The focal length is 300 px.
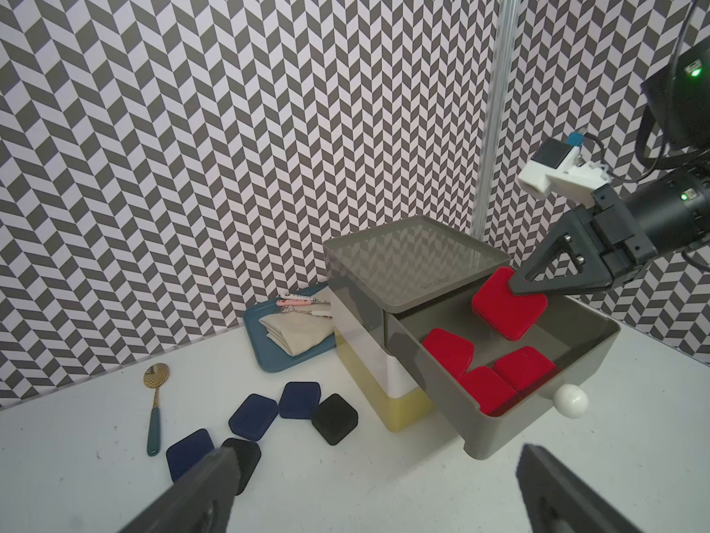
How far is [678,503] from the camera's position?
32.4 cm

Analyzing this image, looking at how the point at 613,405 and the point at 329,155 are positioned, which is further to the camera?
the point at 329,155

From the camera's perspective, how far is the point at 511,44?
27.34 inches

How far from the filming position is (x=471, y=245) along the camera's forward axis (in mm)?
432

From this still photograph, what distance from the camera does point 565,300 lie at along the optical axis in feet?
1.120

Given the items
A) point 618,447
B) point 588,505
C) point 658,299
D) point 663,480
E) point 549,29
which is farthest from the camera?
point 549,29

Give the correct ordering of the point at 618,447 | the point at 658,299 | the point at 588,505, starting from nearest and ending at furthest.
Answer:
the point at 588,505 → the point at 618,447 → the point at 658,299

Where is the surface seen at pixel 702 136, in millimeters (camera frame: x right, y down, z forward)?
(262, -93, 224)

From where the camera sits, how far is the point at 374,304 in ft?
1.154

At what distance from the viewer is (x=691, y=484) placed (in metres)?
0.339

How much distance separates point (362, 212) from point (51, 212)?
54.0 cm

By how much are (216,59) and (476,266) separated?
488 mm

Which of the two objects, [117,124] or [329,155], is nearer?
[117,124]

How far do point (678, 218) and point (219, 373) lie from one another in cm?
62.9

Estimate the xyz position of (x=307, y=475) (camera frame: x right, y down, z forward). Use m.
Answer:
(-0.064, 0.260, 0.381)

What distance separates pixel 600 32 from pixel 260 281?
79.6 centimetres

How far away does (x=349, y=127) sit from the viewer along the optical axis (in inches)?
24.48

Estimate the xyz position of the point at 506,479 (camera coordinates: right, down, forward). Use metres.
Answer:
(0.192, 0.255, 0.360)

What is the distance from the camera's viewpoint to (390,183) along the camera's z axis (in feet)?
2.358

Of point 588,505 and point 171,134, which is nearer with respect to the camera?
point 588,505

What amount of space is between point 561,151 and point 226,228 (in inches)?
21.27

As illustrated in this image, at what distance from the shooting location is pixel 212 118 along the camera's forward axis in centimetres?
51.3

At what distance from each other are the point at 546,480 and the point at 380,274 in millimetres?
310
